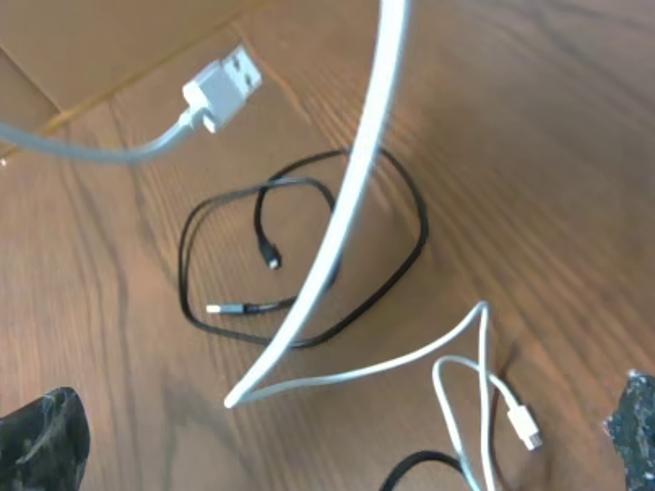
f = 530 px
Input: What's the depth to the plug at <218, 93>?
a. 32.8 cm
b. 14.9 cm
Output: b
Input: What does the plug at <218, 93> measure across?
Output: 1.4 cm
